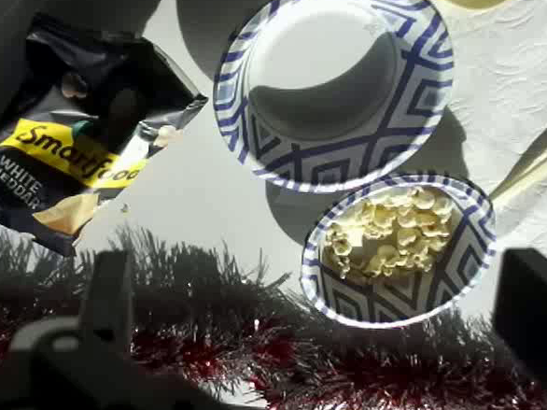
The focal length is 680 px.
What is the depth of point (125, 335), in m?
0.137
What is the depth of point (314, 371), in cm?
58.7
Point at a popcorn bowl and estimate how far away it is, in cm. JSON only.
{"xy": [389, 301], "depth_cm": 54.3}
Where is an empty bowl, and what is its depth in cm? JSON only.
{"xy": [332, 76], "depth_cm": 45.7}
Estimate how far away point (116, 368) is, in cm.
10.8
